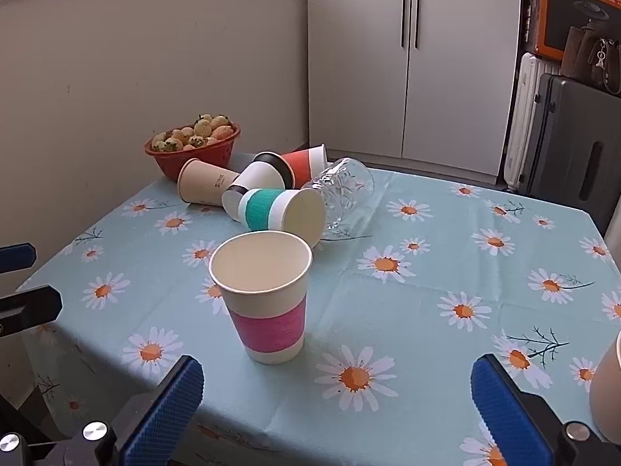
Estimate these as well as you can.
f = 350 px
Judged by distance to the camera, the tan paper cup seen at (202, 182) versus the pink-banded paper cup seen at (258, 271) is farther.
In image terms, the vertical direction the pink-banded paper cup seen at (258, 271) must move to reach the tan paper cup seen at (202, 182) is up.
